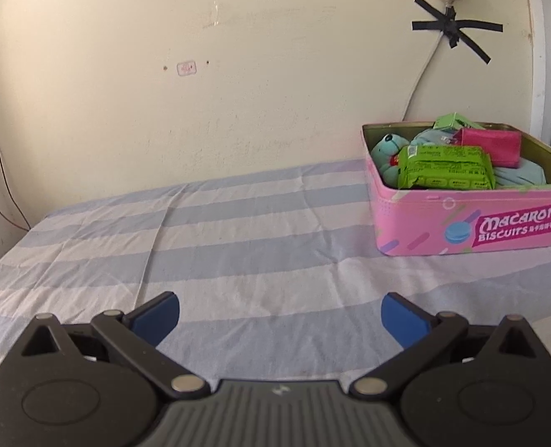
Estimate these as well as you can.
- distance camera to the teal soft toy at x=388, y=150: 39.7 centimetres
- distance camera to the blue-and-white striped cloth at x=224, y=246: 35.0 centimetres
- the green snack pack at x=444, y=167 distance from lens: 31.2 centimetres
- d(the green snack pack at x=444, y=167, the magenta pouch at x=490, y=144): 9.8 centimetres
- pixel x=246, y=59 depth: 46.1 centimetres
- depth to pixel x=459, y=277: 24.2 centimetres
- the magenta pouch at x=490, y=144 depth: 32.6 centimetres
